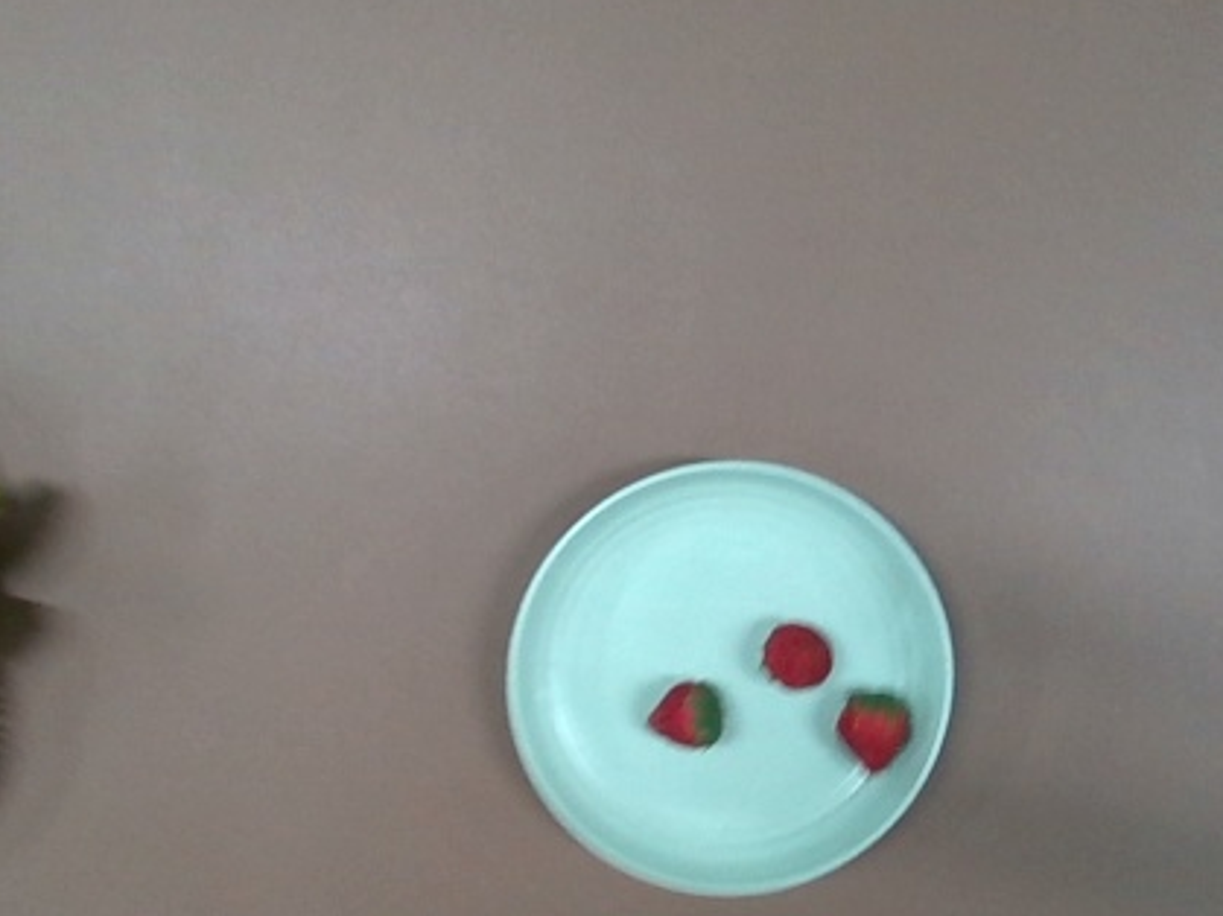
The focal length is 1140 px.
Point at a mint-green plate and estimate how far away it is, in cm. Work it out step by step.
Pixel: (666, 584)
Opposite edges: (509, 678), (953, 678)
Span in the image = 953 - 509 = 444 px
True span ≈ 19.8 cm
Distance = focal length * true span / span in the image = 1140 * 19.8 / 444 = 50.8 cm
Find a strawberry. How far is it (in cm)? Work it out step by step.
Pixel: (877, 722)
Opposite edges: (848, 697), (900, 749)
Span in the image = sqrt((900 - 848)^2 + (749 - 697)^2) = 74 px
True span ≈ 3.2 cm
Distance = focal length * true span / span in the image = 1140 * 3.2 / 74 = 49.3 cm
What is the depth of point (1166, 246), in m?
0.490
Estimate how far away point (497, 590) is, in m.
0.539
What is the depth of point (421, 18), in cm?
50.3
